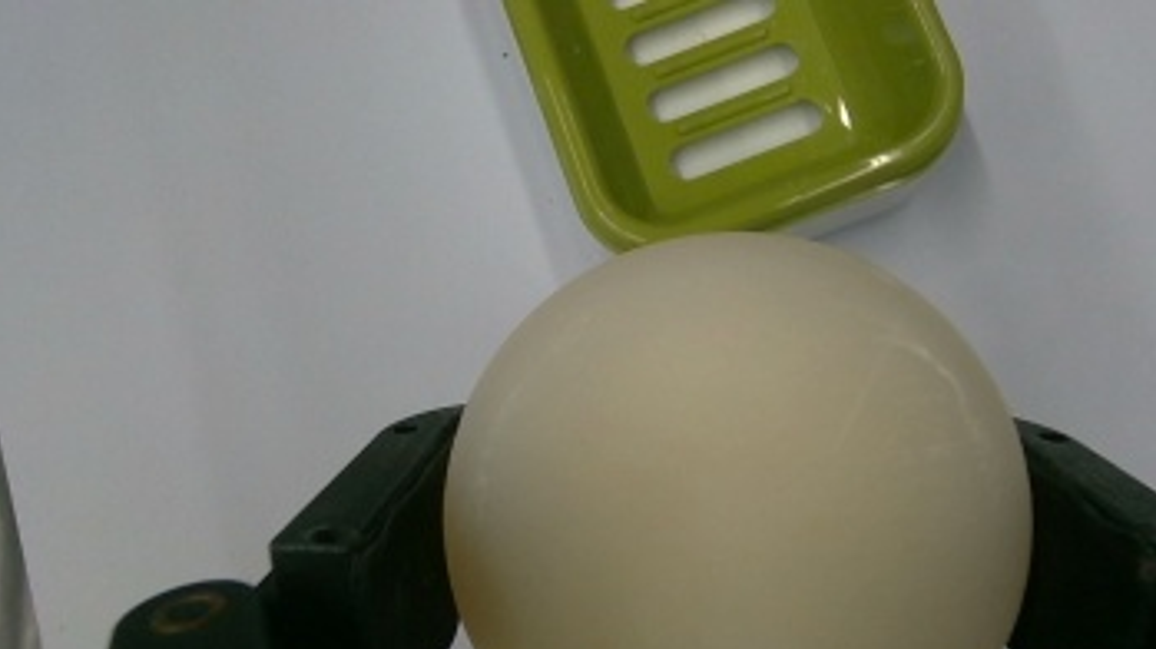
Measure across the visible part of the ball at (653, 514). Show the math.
Physical span ≈ 6.2 cm
Edge pixels: (445, 514), (1028, 514)
Span in pixels = 1028 − 445 = 583 px
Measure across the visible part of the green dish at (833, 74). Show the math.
Physical span ≈ 9.3 cm
Edge pixels: (548, 124), (955, 124)
Span in pixels = 955 − 548 = 407 px
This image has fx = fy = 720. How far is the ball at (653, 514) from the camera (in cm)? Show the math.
Depth = focal length × physical span ÷ span in pixels = 720 × 6.2 ÷ 583 = 7.7 cm
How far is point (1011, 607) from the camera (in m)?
0.077
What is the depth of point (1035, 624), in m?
0.081
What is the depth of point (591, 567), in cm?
7.4
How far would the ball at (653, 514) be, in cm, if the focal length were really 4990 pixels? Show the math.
Depth = focal length × physical span ÷ span in pixels = 4990 × 6.2 ÷ 583 = 53.1 cm
